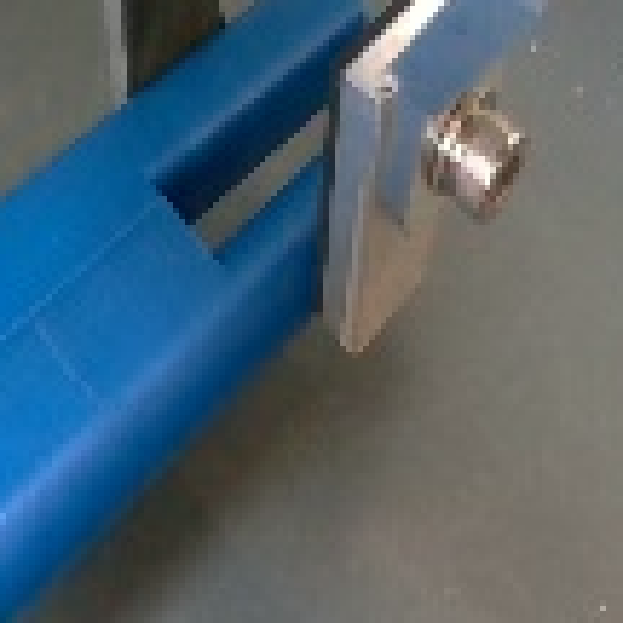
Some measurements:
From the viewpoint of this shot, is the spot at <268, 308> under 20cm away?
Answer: Yep
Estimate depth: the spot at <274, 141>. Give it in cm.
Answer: 15.3cm
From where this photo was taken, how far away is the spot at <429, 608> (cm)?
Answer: 14.4cm
